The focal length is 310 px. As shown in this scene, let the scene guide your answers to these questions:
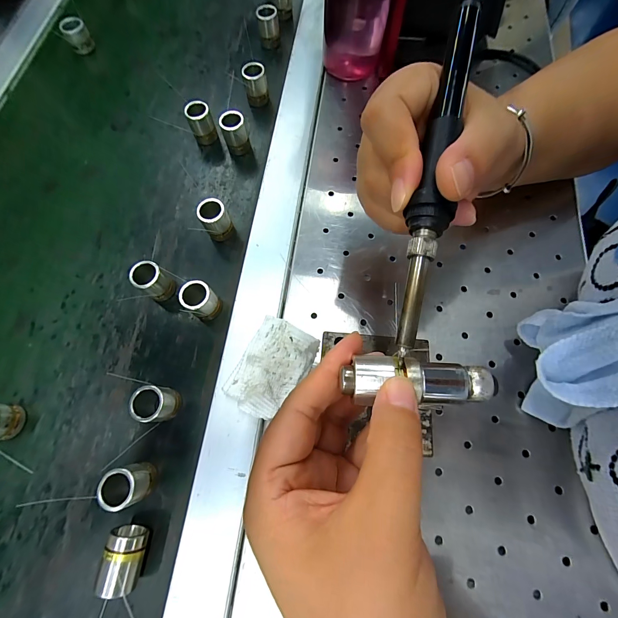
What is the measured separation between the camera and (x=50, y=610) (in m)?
0.195

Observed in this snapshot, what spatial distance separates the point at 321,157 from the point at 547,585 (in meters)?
0.359

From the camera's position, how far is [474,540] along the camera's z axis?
199 mm

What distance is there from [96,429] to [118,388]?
0.032 meters

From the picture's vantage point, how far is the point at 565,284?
25.2 cm

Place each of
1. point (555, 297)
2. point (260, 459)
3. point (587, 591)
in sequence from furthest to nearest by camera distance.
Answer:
point (555, 297) → point (587, 591) → point (260, 459)

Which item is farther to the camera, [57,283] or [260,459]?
[57,283]

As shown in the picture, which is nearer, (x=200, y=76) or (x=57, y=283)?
(x=57, y=283)

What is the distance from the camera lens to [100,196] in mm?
298

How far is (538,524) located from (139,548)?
0.253 meters

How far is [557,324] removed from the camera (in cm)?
17.2

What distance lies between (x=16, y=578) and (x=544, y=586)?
33.4cm

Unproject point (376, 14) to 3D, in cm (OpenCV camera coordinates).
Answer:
(7.2, -31.1, 32.8)

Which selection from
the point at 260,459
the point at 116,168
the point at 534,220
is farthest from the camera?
the point at 116,168

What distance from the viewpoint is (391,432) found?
115 mm

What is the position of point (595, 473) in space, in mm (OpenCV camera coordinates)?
(139, 80, 151)

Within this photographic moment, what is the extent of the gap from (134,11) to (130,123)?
22.5 cm

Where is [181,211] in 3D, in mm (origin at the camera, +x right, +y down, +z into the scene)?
(-117, -90, 287)

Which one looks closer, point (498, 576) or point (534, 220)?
point (498, 576)

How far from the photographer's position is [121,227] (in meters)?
0.285

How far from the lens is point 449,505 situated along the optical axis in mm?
206

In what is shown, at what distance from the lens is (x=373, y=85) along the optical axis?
0.336m

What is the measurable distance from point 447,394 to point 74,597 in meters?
0.261
